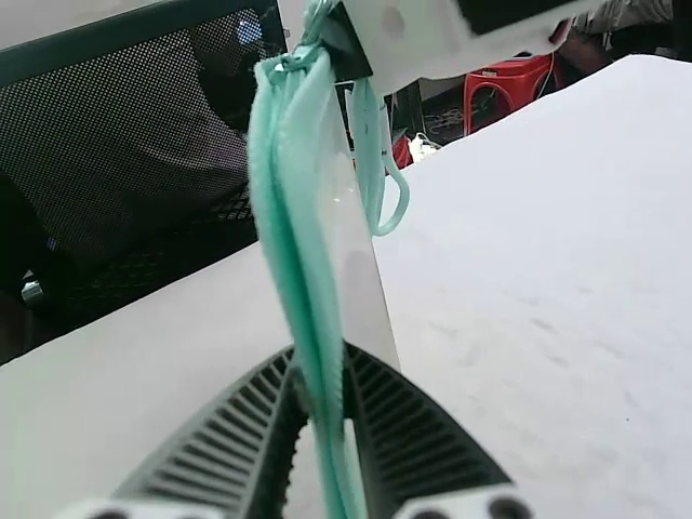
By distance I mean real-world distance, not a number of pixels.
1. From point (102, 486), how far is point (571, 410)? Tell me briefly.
~11.0 inches
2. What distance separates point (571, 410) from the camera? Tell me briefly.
10.4 inches or so.
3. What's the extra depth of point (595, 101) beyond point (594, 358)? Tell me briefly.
10.3 inches behind.
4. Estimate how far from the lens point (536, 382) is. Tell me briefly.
Approximately 11.2 inches.
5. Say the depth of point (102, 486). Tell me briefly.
Maybe 11.8 inches.
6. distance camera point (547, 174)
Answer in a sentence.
It's 17.8 inches away.
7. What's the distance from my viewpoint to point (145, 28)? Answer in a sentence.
It's 24.5 inches away.
